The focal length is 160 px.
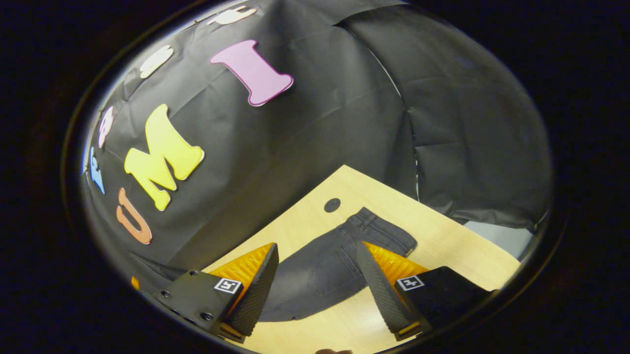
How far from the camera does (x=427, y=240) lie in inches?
8.30

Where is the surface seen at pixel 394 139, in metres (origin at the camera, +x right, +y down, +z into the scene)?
(0.342, -0.203, 0.610)

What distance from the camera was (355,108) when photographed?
541 millimetres

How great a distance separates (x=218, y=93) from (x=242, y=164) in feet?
0.909

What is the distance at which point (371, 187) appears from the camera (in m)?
0.428

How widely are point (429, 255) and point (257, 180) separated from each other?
513 millimetres

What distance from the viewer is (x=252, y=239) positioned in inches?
21.18

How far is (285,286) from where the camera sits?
28.0 centimetres

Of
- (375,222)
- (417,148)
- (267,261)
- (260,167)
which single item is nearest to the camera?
(267,261)

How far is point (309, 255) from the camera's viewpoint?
0.323 m

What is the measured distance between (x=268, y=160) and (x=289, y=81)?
0.309 metres

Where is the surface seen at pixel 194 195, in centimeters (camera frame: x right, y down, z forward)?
(-39.5, 5.4, 40.2)

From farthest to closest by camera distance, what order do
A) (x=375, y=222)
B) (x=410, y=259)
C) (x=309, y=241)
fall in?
(x=309, y=241)
(x=375, y=222)
(x=410, y=259)

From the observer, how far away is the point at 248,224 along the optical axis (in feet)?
1.791

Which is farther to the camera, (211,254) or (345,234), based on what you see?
(211,254)

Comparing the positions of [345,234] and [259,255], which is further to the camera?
[345,234]

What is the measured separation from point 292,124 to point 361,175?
29.8 cm

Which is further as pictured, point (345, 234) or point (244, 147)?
point (244, 147)

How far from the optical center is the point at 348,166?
59.3cm

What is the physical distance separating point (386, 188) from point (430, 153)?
0.540 meters

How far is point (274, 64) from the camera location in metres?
0.375

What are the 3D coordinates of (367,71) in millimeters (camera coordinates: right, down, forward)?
(208, -501, 464)

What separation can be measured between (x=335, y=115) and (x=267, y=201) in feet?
1.445
